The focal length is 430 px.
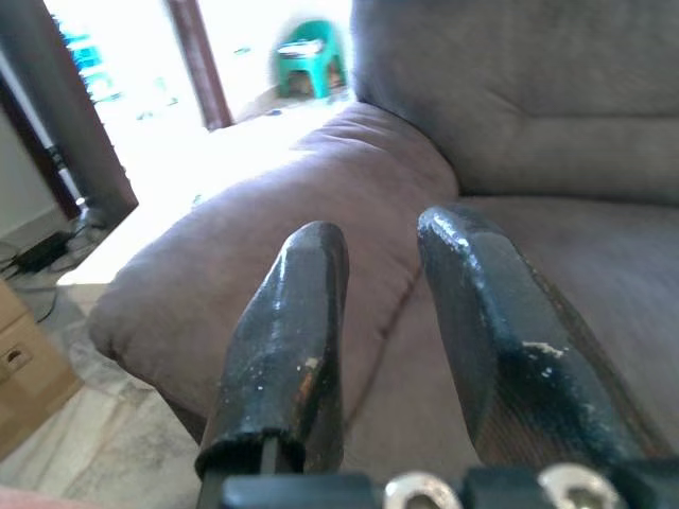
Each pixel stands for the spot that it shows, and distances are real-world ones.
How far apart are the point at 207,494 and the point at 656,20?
0.735m

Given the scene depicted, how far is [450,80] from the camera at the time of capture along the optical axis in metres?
0.652

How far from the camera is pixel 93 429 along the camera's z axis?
934mm

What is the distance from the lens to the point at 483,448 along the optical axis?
3.02 inches

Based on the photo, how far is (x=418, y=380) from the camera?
41.3 cm

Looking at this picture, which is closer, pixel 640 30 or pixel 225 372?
pixel 225 372

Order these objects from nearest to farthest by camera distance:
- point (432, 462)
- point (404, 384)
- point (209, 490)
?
point (209, 490)
point (432, 462)
point (404, 384)

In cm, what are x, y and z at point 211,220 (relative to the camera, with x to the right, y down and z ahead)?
(-13.4, -2.8, 44.4)

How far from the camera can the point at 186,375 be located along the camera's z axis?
35.1 cm

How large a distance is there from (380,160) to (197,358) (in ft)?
1.207

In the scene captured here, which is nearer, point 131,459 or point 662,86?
point 662,86

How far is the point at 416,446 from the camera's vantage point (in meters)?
0.377

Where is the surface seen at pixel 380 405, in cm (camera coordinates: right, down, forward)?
(3.9, 15.2, 40.5)

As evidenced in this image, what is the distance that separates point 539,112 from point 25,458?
119.4 cm

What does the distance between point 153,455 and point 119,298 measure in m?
0.634

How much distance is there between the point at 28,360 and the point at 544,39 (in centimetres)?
115.6

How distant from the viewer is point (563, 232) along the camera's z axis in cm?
55.5

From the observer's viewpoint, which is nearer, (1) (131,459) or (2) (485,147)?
(2) (485,147)

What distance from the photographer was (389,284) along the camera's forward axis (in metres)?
0.467

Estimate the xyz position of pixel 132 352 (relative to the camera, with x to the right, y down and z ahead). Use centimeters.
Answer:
(-18.2, 9.3, 37.0)

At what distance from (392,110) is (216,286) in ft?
1.551

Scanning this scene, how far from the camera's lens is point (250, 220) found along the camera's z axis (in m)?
0.441

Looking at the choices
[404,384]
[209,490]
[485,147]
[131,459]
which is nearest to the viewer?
[209,490]
